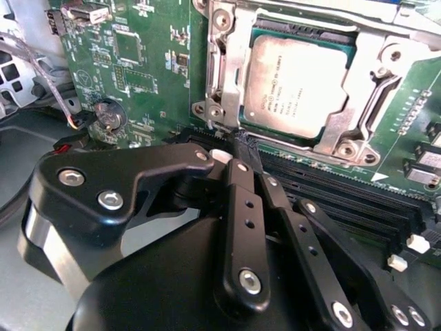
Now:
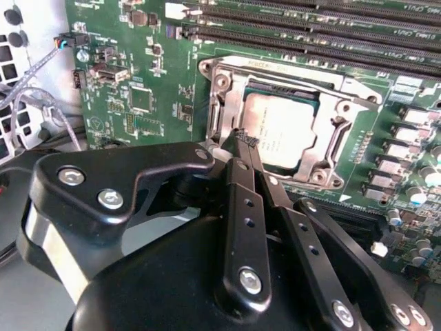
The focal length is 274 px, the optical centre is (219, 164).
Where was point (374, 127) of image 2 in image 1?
[434, 84]
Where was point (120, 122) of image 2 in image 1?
[109, 76]
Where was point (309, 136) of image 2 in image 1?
[337, 97]
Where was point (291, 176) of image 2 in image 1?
[311, 147]
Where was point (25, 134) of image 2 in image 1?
[16, 90]
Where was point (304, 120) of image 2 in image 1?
[332, 73]
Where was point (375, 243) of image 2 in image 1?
[413, 236]
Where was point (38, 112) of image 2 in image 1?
[27, 64]
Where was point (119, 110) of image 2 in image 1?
[106, 62]
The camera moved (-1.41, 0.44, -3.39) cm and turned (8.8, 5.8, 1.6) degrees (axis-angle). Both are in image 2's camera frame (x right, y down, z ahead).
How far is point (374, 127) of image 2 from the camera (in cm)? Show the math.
Match in image 1: (434, 84)
Lens distortion: small
Without the rotation = (434, 84) rotated by (-8.8, -5.8, -1.6) degrees = (385, 127)
Disparity in x = 385 - 374 = 11 px
Pixels from centre = 385 - 219 = 166 px
Depth = (focal length × move right - pixels from centre × move ahead) / disparity = (274 × (-1.41) - 166 × (-3.39)) / 11 = (-386.34 - (-562.74)) / 11 = 176.4 / 11 = 16.0 cm
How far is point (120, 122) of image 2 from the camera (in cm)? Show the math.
Match in image 1: (109, 76)
Lens distortion: small
Without the rotation = (109, 76) rotated by (-8.8, -5.8, -1.6) degrees = (78, 121)
Disparity in x = 78 - 120 = -42 px
Pixels from centre = 78 - 219 = -141 px
Depth = (focal length × move right - pixels from centre × move ahead) / disparity = (274 × (-1.41) - (-141) × (-3.39)) / (-42) = (-386.34 - 477.99) / (-42) = -864.33 / (-42) = 20.6 cm
